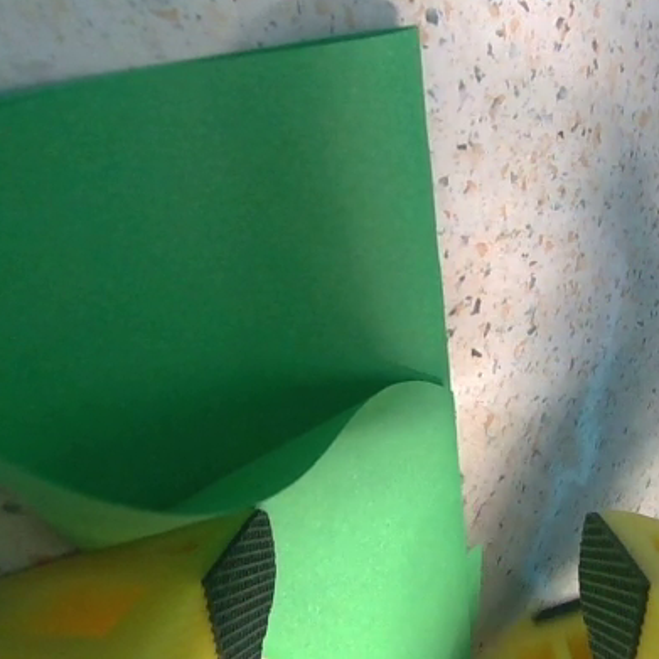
The separation between the fingertips and the sheet at 164,268 measures 2.0 inches.
